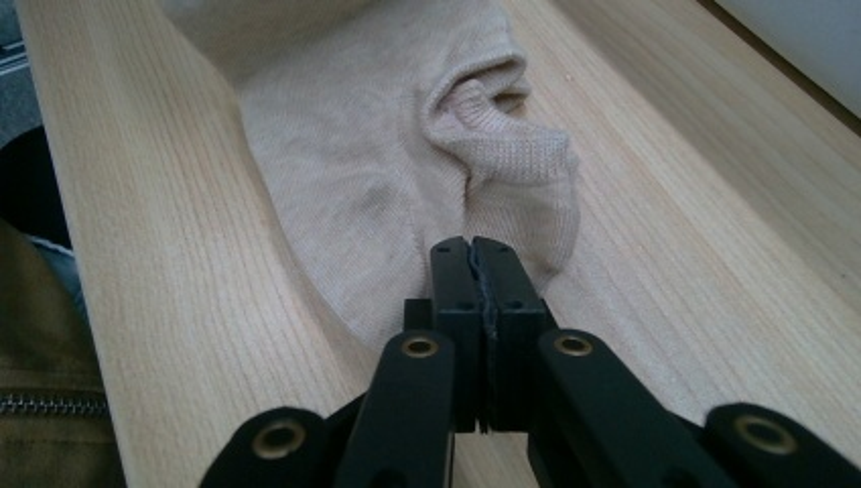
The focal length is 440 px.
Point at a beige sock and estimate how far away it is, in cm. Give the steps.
Pixel: (380, 86)
Edge pixels: (268, 187), (522, 53)
Apparent span = √((522 - 268)² + (187 - 53)²) = 287 px
True span ≈ 8.1 cm
Distance = focal length · true span / apparent span = 440 · 8.1 / 287 = 12.4 cm
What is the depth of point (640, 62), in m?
0.148
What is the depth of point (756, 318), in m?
0.113
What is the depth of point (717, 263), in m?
0.119
